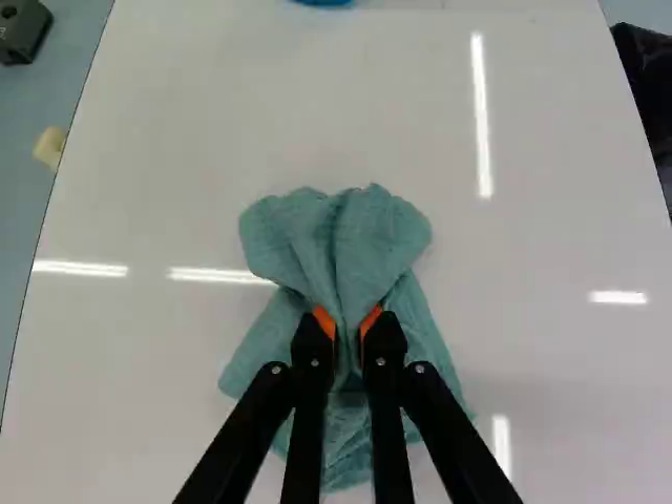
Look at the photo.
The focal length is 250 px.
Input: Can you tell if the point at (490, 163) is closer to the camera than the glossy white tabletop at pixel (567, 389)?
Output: Nope
